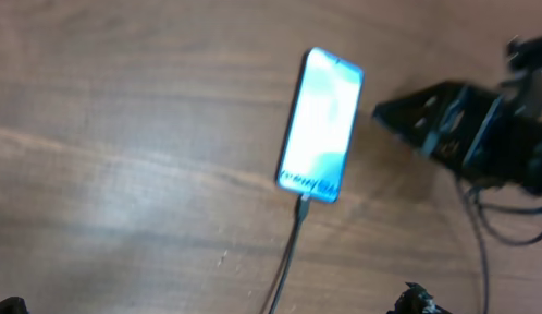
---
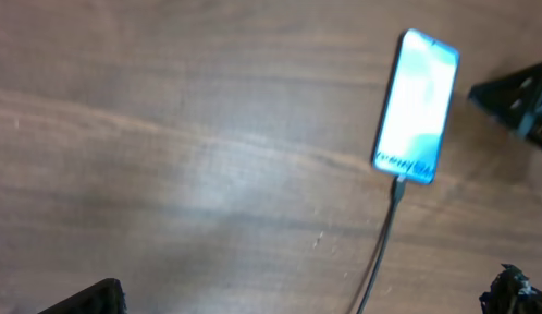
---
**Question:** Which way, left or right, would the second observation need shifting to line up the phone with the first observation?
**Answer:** Left

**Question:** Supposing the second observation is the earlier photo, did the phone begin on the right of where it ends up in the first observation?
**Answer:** Yes

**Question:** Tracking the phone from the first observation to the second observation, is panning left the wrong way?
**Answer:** Yes

